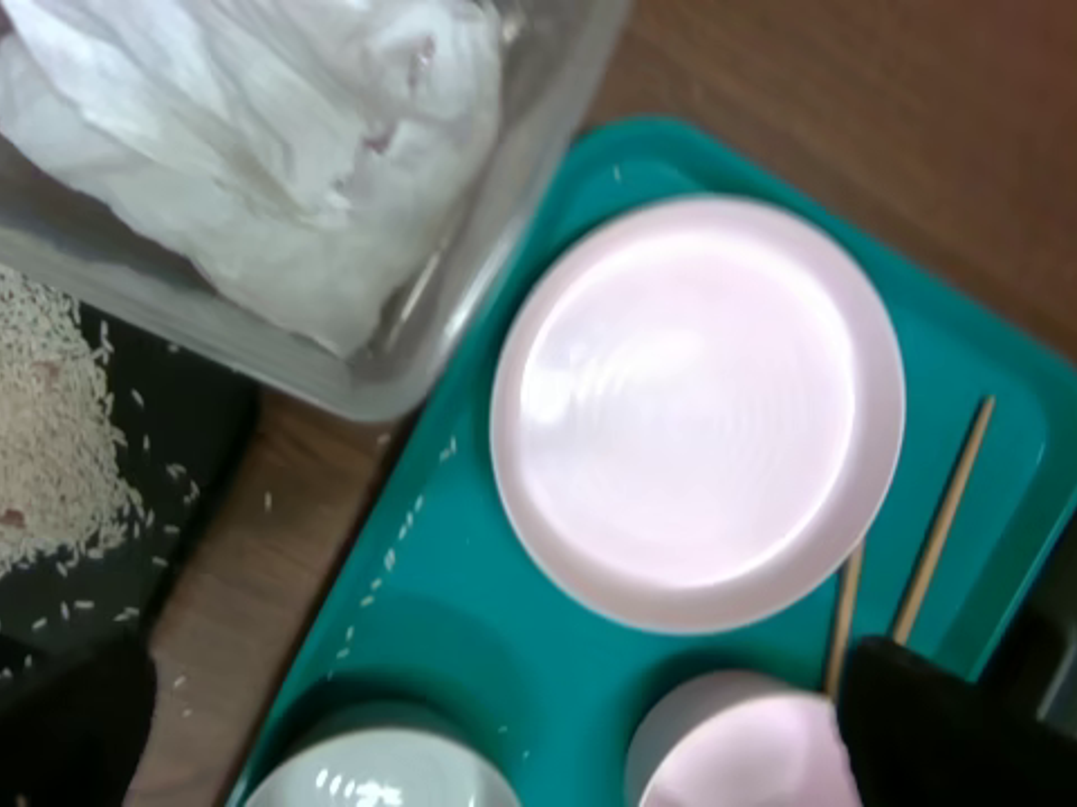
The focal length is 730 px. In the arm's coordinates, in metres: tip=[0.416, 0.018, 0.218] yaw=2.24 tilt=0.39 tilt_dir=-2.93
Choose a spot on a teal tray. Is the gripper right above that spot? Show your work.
Teal tray: at (449, 631)
Where the gripper would land: (407, 428)
Gap right in the picture ≈ 0.018 m
Gap up in the picture ≈ -0.093 m
Picture right, in the arm's axes = (cos(yaw), sin(yaw)) = (cos(2.24), sin(2.24)) = (-0.620, 0.784)
Picture up, in the arm's axes = (-sin(yaw), cos(yaw)) = (-0.784, -0.620)
Move = gap right × picture right + gap up × picture up = 0.018 × (-0.620, 0.784) + (-0.093) × (-0.784, -0.620) = (0.062, 0.072) m
Goal = tip + move = (0.416, 0.018) + (0.062, 0.072) = (0.478, 0.090) m
Length of the move = √(0.062² + 0.072²) = 0.095 m
Lined up (within 0.02 m)? 0.095 ≥ 0.02, so no
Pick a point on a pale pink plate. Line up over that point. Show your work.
Pale pink plate: at (701, 402)
Where the gripper would land: (407, 428)
Gap right in the picture ≈ 0.131 m
Gap up in the picture ≈ 0.010 m
Picture right, in the arm's axes = (cos(yaw), sin(yaw)) = (cos(2.24), sin(2.24)) = (-0.620, 0.784)
Picture up, in the arm's axes = (-sin(yaw), cos(yaw)) = (-0.784, -0.620)
Move = gap right × picture right + gap up × picture up = 0.131 × (-0.620, 0.784) + 0.010 × (-0.784, -0.620) = (-0.089, 0.097) m
Goal = tip + move = (0.416, 0.018) + (-0.089, 0.097) = (0.327, 0.115) m
Length of the move = √((-0.089)² + 0.097²) = 0.132 m
Lined up to begin with (within 0.02 m)? 0.132 ≥ 0.02, so no
